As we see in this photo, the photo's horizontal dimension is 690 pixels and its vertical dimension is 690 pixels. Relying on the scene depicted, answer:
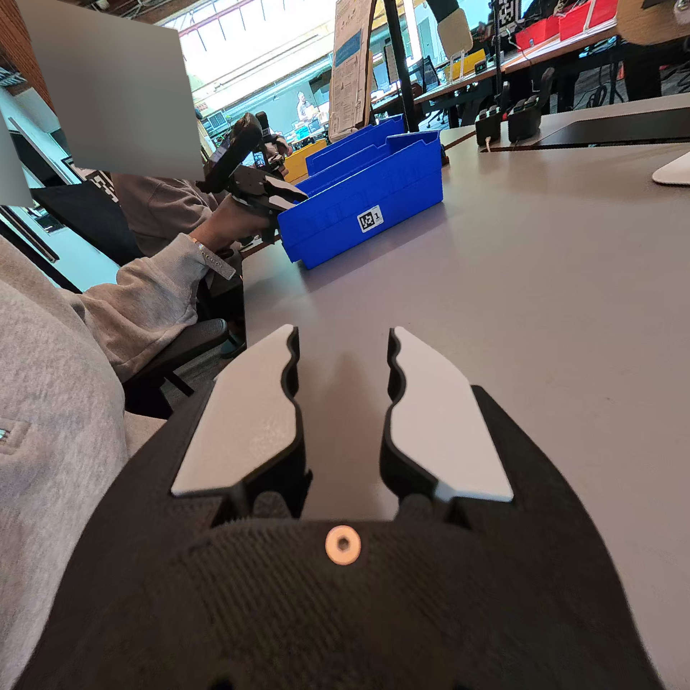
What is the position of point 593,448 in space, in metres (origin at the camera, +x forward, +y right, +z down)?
(0.155, 0.133, 0.055)

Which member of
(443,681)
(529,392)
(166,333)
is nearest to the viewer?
(443,681)

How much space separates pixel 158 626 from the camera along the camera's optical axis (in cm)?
4.1

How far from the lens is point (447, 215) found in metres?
0.45

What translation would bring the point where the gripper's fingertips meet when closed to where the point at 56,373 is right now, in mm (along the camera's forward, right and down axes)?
(68, -212, 28)

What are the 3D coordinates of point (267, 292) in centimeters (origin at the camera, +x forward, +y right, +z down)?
(50.6, -13.5, -9.2)

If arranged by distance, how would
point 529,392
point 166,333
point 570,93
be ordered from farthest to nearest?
1. point 570,93
2. point 166,333
3. point 529,392

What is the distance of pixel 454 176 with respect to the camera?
575mm

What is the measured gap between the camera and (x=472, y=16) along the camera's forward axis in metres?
4.33

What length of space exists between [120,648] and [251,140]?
1.591ft

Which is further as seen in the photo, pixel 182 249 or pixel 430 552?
pixel 182 249

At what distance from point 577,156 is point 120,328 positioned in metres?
0.70

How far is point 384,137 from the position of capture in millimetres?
817

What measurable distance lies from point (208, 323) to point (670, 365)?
1.585ft

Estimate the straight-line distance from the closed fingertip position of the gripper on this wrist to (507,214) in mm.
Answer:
357

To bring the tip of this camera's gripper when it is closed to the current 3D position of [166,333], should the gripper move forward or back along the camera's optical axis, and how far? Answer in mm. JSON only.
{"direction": "forward", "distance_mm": 290}

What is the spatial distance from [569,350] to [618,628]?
199 millimetres

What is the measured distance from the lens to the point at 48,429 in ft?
0.63

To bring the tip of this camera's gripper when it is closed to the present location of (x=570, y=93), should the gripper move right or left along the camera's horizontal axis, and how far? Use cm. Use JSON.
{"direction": "right", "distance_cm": 143.2}

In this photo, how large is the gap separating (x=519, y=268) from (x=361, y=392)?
0.20 metres

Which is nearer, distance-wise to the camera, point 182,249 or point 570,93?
point 182,249

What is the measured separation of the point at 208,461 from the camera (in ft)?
0.22

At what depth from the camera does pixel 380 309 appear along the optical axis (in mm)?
332

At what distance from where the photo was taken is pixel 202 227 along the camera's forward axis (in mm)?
474

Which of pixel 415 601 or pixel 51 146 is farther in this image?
pixel 51 146

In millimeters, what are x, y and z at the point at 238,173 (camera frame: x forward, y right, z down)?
(443, -163, -262)

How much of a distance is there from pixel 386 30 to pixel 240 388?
22.838 feet
